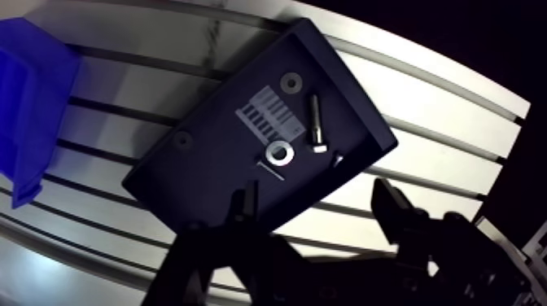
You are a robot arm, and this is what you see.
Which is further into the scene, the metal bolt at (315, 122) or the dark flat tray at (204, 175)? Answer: the dark flat tray
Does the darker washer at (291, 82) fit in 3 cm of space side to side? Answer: yes
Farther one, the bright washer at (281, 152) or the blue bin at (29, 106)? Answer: the bright washer
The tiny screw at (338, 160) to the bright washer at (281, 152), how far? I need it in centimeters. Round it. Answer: around 5 cm
